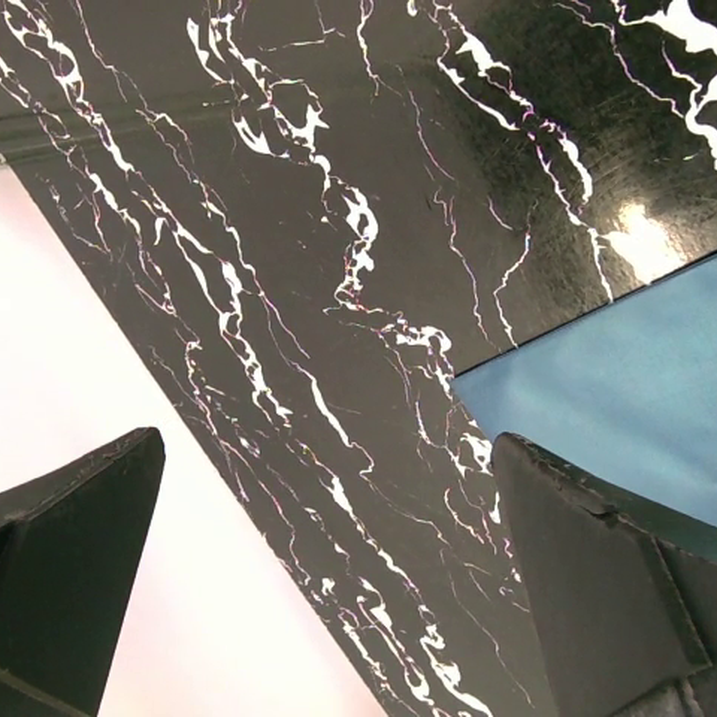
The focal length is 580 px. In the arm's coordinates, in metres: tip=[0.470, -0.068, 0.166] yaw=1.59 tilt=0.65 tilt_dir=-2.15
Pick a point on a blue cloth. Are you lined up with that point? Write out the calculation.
Blue cloth: pixel (672, 392)
Where the gripper would land if it went straight down: (513, 267)
Offset right in the image ≈ 0.076 m
Offset up in the image ≈ -0.038 m
Image right, in the arm's axes = (cos(yaw), sin(yaw)) = (cos(1.59), sin(1.59)) = (-0.019, 1.000)
Image up, in the arm's axes = (-sin(yaw), cos(yaw)) = (-1.000, -0.019)
Move = offset right × image right + offset up × image up = 0.076 × (-0.019, 1.000) + (-0.038) × (-1.000, -0.019) = (0.037, 0.077) m
Goal = tip + move = (0.470, -0.068) + (0.037, 0.077) = (0.507, 0.009) m
Length of the move = √(0.037² + 0.077²) = 0.085 m
Lined up (within 0.02 m)? 0.085 ≥ 0.02, so no
